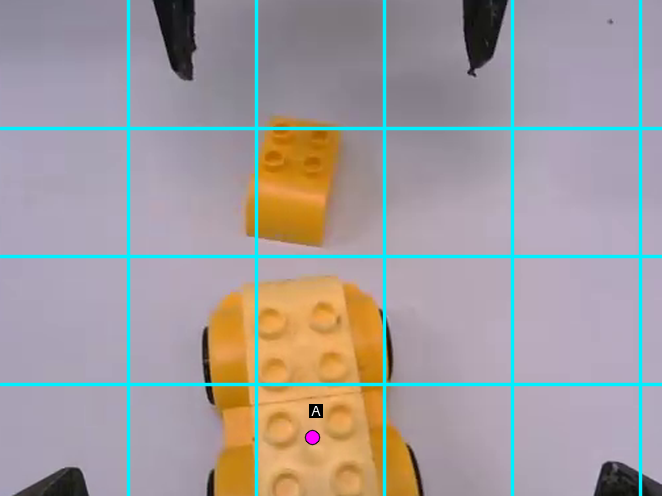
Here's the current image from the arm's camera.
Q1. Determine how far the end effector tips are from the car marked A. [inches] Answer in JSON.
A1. {"estimate_in": 1.8}

